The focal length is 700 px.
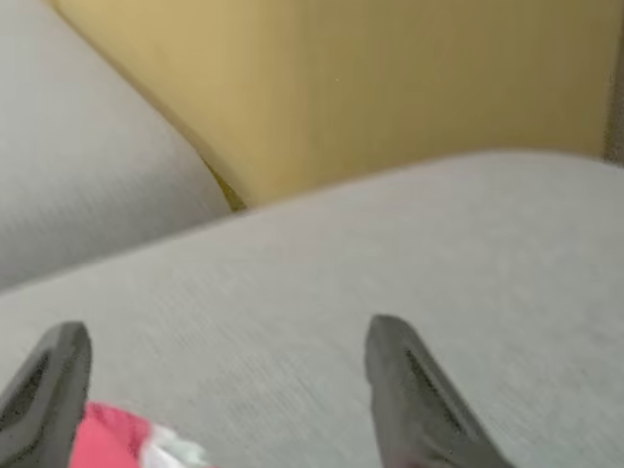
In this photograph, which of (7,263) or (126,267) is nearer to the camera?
(126,267)

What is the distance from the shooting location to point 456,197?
380mm

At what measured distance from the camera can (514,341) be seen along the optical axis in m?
0.263

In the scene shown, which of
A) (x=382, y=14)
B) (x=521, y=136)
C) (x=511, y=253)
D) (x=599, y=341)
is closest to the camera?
(x=599, y=341)

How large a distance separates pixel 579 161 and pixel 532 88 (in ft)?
0.553

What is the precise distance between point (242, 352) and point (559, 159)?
23.8 centimetres

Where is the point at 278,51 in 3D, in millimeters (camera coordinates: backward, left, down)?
(-497, 25, -126)

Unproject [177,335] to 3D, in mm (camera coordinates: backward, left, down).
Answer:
(-284, 56, 42)

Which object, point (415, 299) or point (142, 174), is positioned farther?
point (142, 174)

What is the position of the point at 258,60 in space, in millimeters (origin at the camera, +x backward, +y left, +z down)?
(-515, 40, -125)

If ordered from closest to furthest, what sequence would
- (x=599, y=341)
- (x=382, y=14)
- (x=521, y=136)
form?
1. (x=599, y=341)
2. (x=382, y=14)
3. (x=521, y=136)

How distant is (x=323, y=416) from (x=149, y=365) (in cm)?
7.6

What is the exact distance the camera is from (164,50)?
69.9 cm

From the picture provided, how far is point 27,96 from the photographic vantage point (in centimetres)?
65.9

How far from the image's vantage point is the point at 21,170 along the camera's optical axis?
1.721ft

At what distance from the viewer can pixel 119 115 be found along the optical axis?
62.1 centimetres

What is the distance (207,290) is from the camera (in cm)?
31.5

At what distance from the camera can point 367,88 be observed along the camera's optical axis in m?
0.503

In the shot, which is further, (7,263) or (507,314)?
(7,263)

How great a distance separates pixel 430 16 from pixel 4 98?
16.25 inches

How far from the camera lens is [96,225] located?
0.520m

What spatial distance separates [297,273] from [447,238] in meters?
0.074
